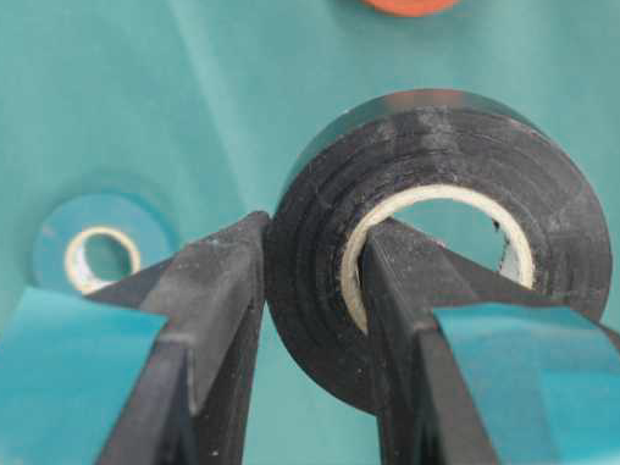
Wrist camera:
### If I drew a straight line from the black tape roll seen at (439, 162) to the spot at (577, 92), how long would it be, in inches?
12 inches

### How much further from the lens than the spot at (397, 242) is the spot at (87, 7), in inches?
10 inches

